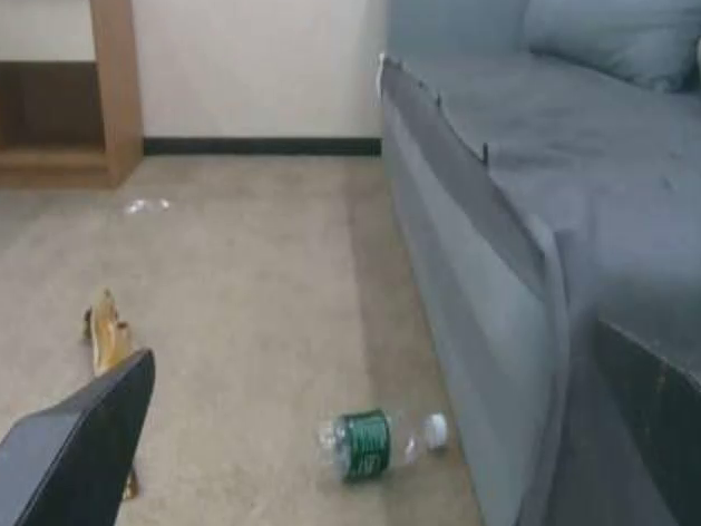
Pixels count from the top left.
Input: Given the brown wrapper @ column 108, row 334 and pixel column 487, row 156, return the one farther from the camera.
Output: brown wrapper @ column 108, row 334
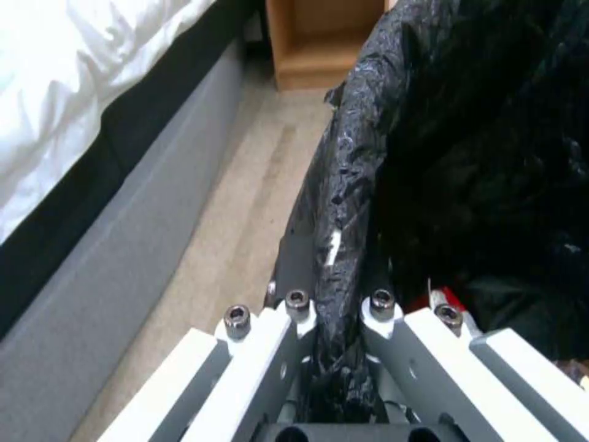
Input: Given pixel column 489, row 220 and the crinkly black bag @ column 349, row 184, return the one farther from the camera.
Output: pixel column 489, row 220
